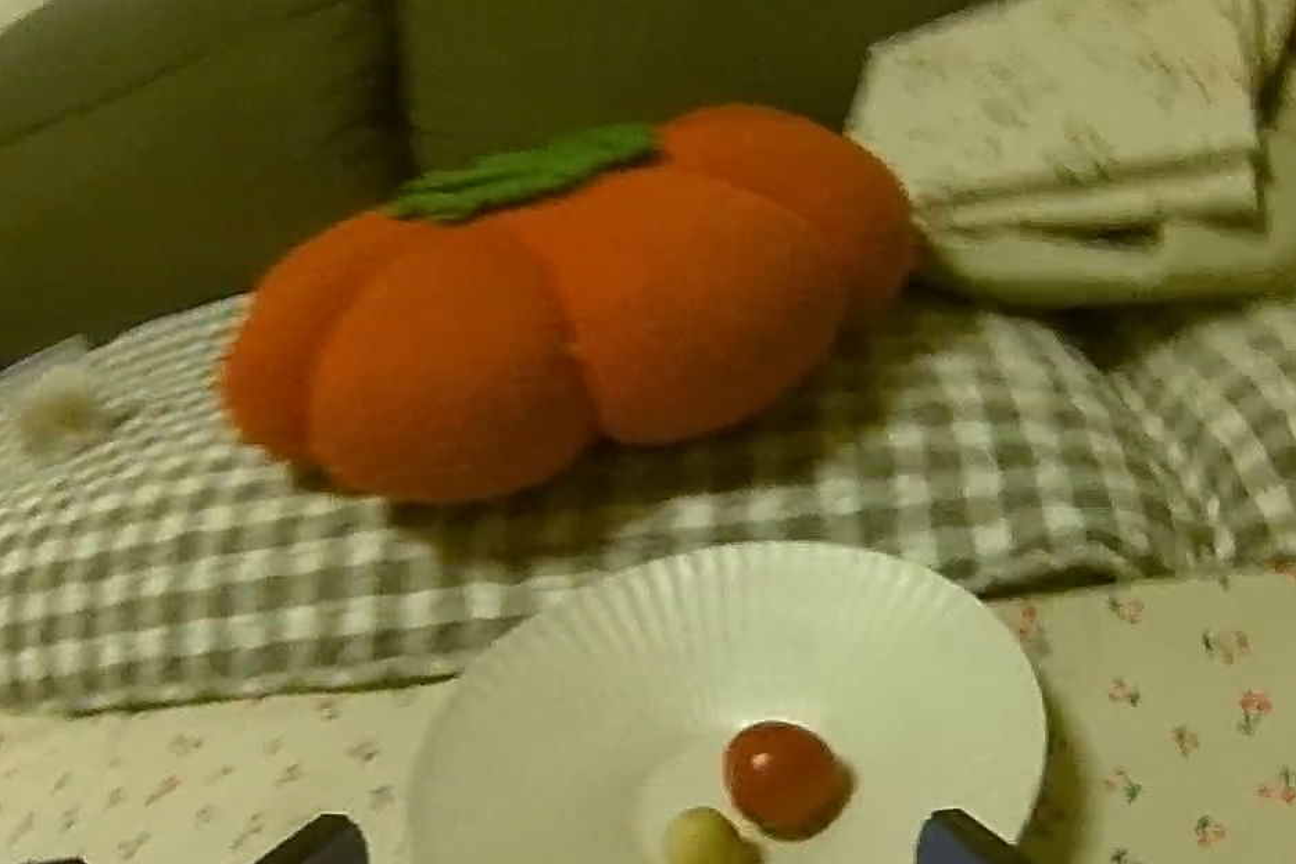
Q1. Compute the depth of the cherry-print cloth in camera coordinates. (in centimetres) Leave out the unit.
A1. 31.8

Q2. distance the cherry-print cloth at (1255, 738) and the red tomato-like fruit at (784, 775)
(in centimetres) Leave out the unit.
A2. 17.1

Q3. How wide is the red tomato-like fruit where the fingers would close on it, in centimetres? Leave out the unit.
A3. 4.4

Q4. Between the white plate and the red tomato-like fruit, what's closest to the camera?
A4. red tomato-like fruit

